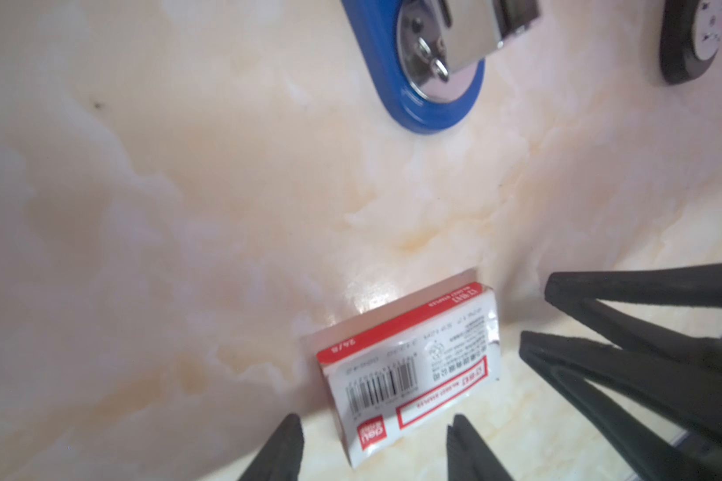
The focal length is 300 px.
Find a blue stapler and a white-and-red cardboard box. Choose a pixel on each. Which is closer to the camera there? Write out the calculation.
Blue stapler: at (426, 42), depth ≈ 8.0 cm
White-and-red cardboard box: at (412, 365), depth ≈ 10.5 cm
Depths: 8.0 < 10.5
Closer: blue stapler
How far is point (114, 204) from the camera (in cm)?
6.9
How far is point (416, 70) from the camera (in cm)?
8.1
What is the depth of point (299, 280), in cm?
9.2
